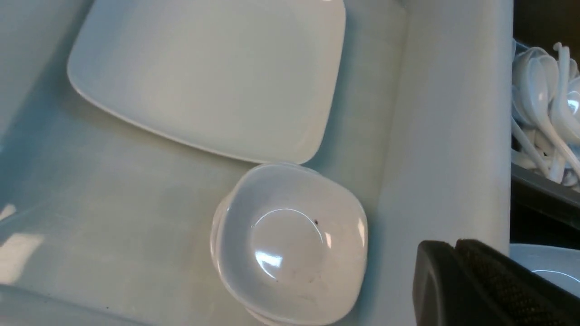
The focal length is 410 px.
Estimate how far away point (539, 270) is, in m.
0.452
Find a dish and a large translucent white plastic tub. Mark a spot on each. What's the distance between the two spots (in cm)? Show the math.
Dish: at (212, 71), depth ≈ 39.2 cm
Large translucent white plastic tub: at (113, 193), depth ≈ 33.7 cm
Offset across the image ≈ 13.3 cm
Depth offset = 39.2 - 33.7 = 5.5 cm
Total distance = sqrt(offset across the image^2 + depth offset^2) = sqrt(13.3^2 + 5.5^2) = 14.4 cm
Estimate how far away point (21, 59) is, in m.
0.343
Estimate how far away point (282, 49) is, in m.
0.426
